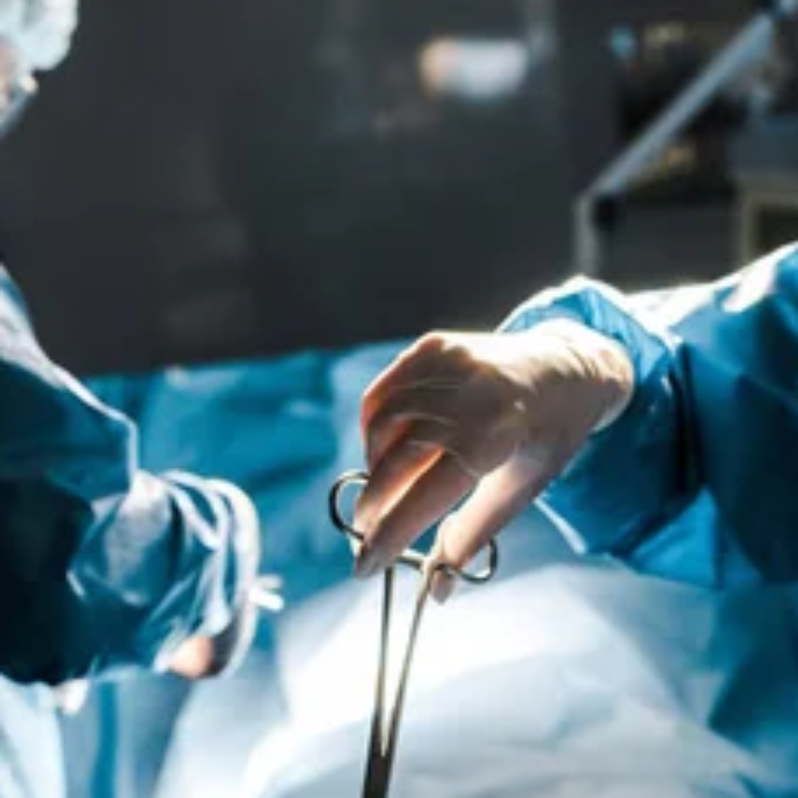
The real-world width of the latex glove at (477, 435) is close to 8 cm.
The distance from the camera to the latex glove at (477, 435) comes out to 127 cm.
